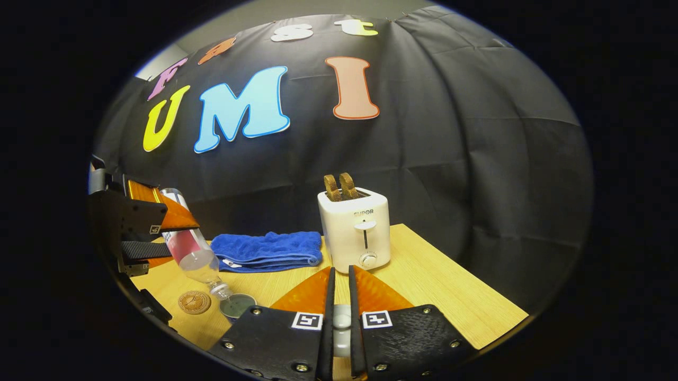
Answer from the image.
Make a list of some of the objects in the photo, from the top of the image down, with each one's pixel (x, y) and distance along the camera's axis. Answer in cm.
- blue letter: [261, 94], 40.8 cm
- orange letter: [355, 102], 47.0 cm
- white toaster: [356, 232], 28.3 cm
- blue towel: [273, 252], 37.4 cm

